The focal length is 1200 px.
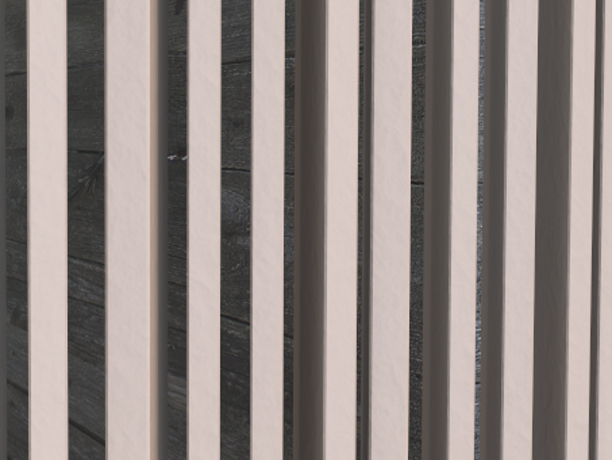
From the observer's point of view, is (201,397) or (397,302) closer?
(201,397)

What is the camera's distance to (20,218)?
239 cm

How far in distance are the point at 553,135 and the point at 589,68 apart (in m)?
0.04

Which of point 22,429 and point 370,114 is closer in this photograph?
point 370,114

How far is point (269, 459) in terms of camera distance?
466 mm

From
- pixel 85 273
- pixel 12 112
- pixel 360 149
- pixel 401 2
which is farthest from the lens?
pixel 12 112

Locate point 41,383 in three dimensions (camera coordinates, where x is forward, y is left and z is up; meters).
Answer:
(0.42, 0.09, -0.05)

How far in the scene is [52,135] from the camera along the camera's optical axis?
41 centimetres

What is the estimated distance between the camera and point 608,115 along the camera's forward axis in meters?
0.54

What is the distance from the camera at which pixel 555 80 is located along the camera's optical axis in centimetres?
55

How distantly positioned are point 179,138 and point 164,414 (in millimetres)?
1260

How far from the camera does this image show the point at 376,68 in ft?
1.58

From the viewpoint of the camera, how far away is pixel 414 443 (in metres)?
1.25

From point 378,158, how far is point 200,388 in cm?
12

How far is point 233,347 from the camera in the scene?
62.8 inches

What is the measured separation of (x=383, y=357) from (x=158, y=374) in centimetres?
9

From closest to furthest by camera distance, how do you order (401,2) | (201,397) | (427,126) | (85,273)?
(201,397), (401,2), (427,126), (85,273)

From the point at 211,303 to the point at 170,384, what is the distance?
4.45ft

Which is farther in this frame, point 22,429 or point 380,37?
point 22,429

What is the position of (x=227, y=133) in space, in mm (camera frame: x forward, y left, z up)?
(1586, 104, 129)

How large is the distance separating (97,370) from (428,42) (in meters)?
1.58

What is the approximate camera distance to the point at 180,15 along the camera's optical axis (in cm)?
170

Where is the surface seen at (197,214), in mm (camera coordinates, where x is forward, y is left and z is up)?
(443, 40, 6)
